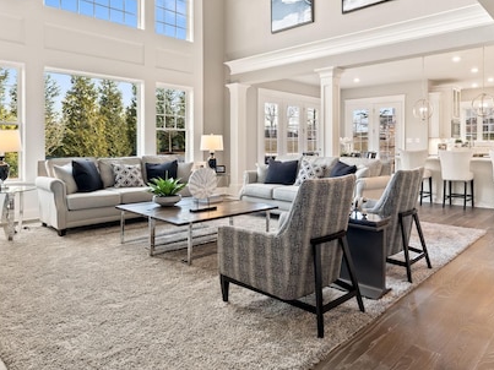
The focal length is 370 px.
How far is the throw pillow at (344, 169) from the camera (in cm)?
506.4
